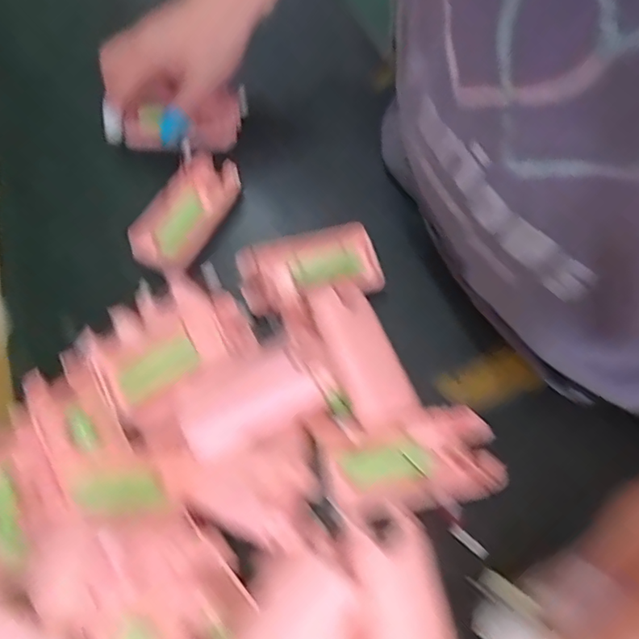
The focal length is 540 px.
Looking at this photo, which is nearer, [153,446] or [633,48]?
[633,48]

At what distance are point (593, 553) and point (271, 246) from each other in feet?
0.890

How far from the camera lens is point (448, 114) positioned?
0.924 feet

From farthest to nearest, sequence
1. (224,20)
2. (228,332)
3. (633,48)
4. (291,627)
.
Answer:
(224,20) > (228,332) > (291,627) > (633,48)

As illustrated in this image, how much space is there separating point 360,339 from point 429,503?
0.338 feet

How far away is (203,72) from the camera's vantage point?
414 mm

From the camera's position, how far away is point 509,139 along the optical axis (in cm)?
25.4

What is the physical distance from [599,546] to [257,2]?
1.321ft

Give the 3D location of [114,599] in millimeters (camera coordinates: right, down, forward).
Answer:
(-102, 139, 271)

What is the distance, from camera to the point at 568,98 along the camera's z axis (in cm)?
22.0

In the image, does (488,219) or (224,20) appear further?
(224,20)

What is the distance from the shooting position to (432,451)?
0.316 meters

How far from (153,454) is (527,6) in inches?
11.29

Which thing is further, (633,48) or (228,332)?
(228,332)

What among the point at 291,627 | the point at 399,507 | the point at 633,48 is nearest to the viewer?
the point at 633,48

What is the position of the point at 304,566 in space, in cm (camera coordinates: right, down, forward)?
(-0.8, 12.9, 28.3)

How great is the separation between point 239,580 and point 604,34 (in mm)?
292

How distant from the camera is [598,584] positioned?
0.187 meters

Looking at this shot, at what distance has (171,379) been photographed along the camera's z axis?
0.338 metres

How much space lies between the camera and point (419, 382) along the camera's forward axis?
13.64 inches

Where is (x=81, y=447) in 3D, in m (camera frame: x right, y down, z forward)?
(-0.141, 0.076, 0.322)

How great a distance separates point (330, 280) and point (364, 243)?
38 millimetres

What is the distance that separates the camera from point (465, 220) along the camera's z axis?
30.0 cm
